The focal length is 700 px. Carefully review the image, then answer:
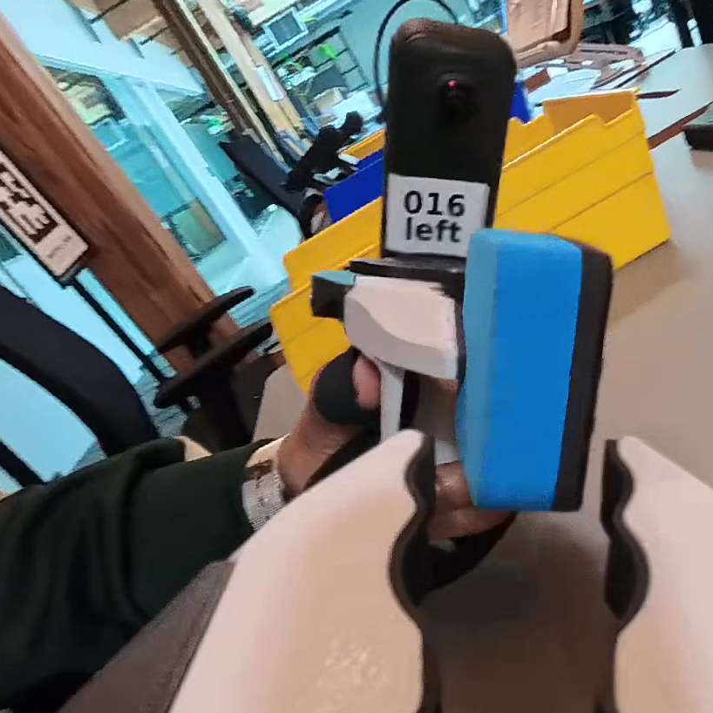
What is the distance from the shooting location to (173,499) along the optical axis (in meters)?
0.354

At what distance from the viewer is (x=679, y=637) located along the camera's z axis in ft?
0.237

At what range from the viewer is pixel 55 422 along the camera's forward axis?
187.24 inches

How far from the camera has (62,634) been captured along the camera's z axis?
370 millimetres

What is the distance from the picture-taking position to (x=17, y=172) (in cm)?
183.3
